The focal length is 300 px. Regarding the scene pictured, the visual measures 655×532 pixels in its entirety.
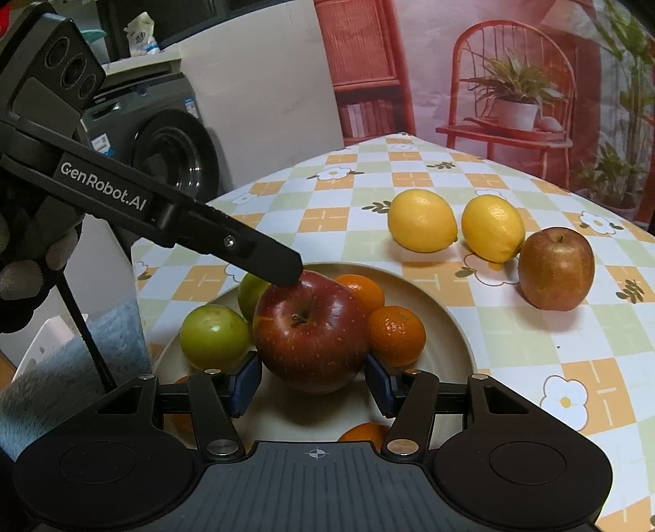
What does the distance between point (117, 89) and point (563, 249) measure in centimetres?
117.7

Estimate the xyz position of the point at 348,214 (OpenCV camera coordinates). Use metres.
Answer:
(0.040, -0.083, 0.343)

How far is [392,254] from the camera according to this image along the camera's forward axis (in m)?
0.272

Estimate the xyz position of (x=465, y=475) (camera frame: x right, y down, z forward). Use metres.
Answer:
(0.028, 0.035, 0.043)

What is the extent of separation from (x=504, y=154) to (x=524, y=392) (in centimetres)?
84.6

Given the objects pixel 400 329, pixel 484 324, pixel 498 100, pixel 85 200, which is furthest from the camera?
pixel 498 100

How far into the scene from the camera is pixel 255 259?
129mm

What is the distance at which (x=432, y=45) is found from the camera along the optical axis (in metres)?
0.568

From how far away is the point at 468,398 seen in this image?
0.254ft

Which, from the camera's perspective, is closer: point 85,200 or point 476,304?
point 85,200

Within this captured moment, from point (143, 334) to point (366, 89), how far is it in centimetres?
79.5

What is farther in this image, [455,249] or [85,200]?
[455,249]

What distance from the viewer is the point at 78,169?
6.9cm

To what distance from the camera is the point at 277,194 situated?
0.428 m

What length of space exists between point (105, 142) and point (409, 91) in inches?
35.40

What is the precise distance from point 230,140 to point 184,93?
310mm

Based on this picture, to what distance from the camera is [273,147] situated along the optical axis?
3.902ft

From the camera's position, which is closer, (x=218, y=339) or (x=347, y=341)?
(x=347, y=341)

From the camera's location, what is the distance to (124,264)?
2.931 ft

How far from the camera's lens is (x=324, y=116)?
105.0cm

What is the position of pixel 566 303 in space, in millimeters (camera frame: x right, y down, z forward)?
(177, 12, 159)

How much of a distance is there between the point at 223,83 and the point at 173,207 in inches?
50.50

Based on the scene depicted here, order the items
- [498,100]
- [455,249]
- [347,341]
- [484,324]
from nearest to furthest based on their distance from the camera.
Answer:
1. [347,341]
2. [484,324]
3. [455,249]
4. [498,100]
